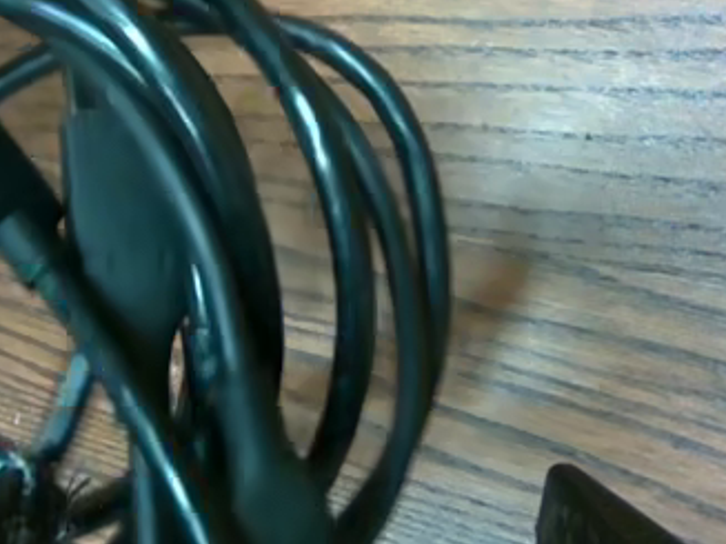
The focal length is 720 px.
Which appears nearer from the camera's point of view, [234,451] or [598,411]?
[234,451]

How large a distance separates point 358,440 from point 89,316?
0.296 ft

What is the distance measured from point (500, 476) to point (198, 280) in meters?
0.094

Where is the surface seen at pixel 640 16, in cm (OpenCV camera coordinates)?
(5.5, -5.1, 14.5)

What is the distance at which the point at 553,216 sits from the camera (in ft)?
0.491

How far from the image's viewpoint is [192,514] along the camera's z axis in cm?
7.6

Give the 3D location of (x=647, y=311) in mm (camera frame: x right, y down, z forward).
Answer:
(55, 8, 145)

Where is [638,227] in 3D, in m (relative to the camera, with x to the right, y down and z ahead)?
(0.054, -0.009, 0.146)

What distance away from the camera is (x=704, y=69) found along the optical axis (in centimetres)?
14.2

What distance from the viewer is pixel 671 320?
14.4 centimetres

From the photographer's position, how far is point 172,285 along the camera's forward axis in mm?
84

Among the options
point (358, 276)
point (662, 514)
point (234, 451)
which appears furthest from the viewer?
point (662, 514)

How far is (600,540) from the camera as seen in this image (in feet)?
0.259

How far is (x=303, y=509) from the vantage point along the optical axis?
0.080 metres

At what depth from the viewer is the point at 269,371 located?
86 mm

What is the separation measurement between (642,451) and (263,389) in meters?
0.093

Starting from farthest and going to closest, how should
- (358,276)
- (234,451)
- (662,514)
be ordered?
1. (662,514)
2. (358,276)
3. (234,451)

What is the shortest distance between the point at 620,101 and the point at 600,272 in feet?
0.113

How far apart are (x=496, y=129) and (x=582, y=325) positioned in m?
0.044

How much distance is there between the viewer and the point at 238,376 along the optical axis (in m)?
0.082

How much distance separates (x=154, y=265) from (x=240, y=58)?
3.80 inches

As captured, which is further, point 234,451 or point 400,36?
point 400,36

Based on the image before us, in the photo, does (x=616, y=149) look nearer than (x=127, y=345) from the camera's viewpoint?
No
